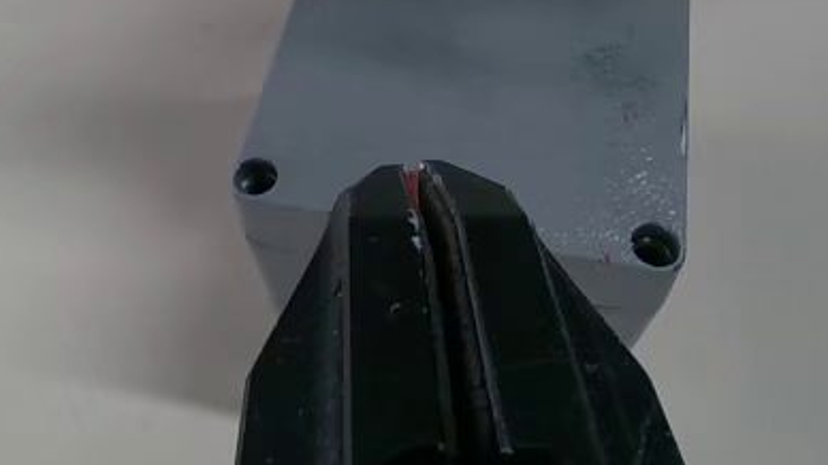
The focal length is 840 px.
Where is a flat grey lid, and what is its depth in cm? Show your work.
Position in the image: (491, 73)
Edge pixels: (272, 62), (685, 114)
Size in the image = sqrt((685 - 272)^2 + (114 - 62)^2) = 416 px
True size: about 7.4 cm
Distance = focal length * true size / size in the image = 840 * 7.4 / 416 = 14.9 cm
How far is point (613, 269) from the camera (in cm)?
13.3
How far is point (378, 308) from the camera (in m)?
0.07
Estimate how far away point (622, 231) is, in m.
0.13
